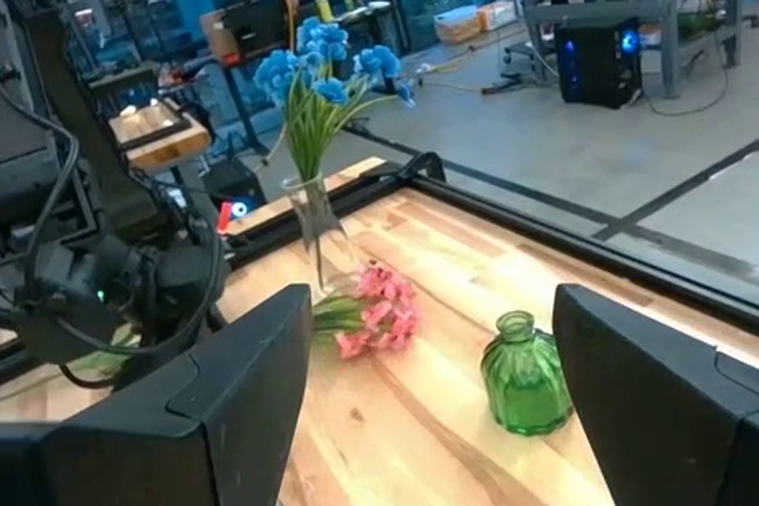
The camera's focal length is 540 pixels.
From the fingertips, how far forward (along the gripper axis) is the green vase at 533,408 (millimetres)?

205 mm along the approach axis.

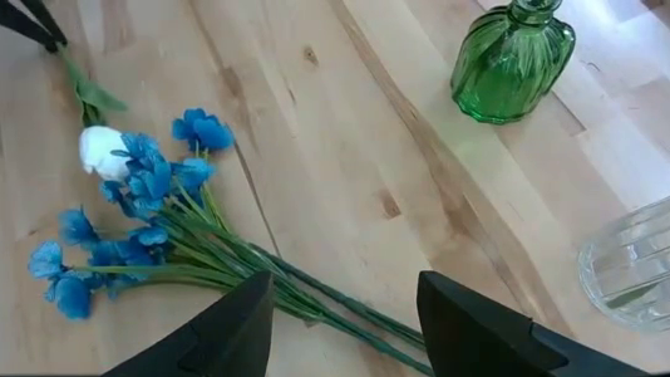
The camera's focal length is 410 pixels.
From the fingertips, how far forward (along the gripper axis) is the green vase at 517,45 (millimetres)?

168 mm along the approach axis.

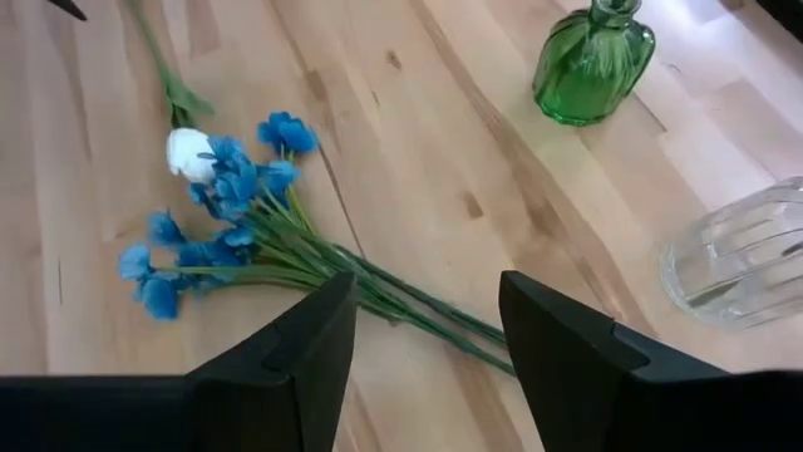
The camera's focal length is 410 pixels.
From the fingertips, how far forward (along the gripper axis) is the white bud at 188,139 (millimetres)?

201 mm along the approach axis.

